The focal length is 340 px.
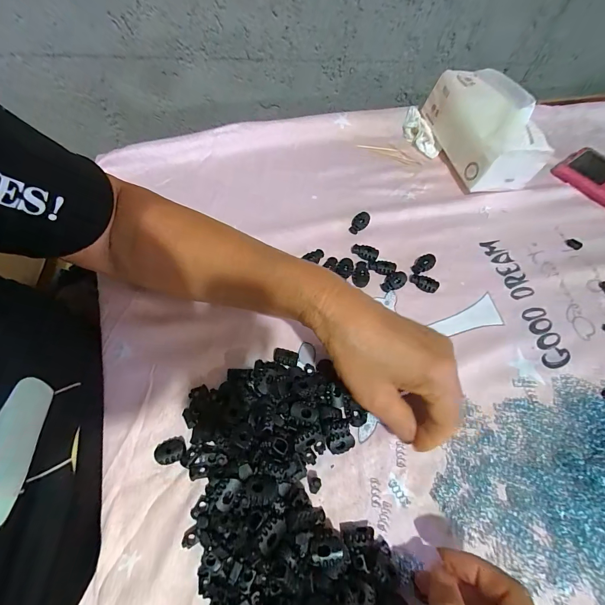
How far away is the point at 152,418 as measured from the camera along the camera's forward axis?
0.277m

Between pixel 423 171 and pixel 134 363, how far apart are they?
0.419 m

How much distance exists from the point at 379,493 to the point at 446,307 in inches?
7.65

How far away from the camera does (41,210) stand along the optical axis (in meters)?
0.224

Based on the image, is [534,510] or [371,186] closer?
[534,510]

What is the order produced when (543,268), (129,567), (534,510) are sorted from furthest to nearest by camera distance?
(543,268) > (534,510) > (129,567)

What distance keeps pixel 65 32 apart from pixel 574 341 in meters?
0.885

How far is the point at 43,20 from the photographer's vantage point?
0.561 m

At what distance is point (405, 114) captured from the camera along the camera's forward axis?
496mm

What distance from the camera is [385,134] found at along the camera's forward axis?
1.584ft

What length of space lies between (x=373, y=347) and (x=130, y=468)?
0.206 m

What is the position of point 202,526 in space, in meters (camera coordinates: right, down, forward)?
(-0.070, 0.156, 0.234)

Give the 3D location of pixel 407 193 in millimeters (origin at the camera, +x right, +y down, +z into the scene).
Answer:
(135, -141, 433)

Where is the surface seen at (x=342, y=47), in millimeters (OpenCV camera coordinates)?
(78, -502, 661)

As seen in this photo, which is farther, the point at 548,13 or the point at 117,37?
the point at 548,13

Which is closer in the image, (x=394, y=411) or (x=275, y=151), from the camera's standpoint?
(x=394, y=411)

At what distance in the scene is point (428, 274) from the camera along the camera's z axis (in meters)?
0.364

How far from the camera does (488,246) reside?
396 mm

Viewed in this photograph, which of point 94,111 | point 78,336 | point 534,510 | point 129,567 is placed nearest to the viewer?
point 129,567

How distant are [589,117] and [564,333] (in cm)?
42.8

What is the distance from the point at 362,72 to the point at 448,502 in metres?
0.784

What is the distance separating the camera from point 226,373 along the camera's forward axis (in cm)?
29.6

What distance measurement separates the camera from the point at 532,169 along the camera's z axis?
0.420m
